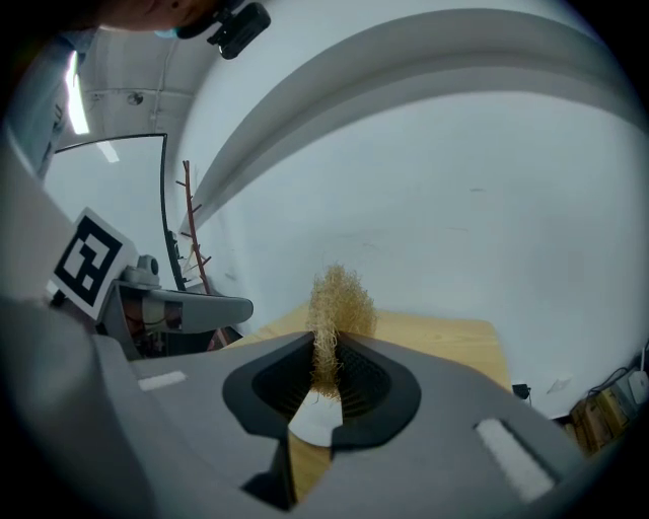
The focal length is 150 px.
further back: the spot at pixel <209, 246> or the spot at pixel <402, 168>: The spot at pixel <209, 246>
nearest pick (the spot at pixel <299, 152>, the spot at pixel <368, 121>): The spot at pixel <368, 121>
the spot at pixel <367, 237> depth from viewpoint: 43 cm
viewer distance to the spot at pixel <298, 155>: 50 cm
